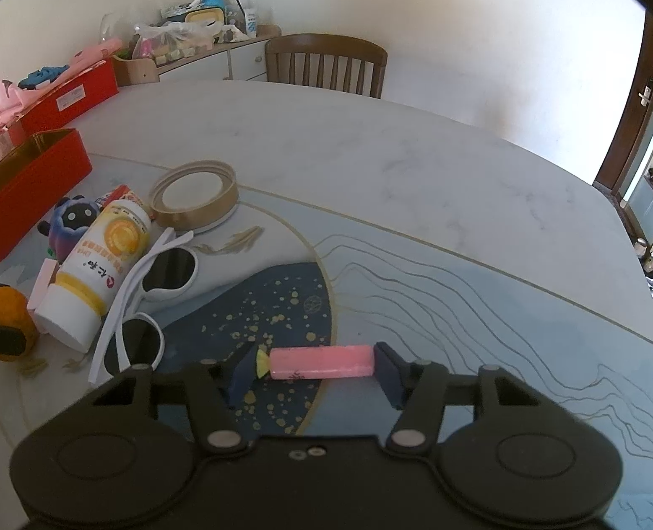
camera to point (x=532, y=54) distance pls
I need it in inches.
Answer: 26 in
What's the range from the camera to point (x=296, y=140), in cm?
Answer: 33 cm
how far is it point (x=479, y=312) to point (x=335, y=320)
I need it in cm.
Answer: 10 cm
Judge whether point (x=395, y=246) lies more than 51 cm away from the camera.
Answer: Nope
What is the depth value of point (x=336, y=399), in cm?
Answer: 15 cm
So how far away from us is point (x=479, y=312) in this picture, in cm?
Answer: 19 cm
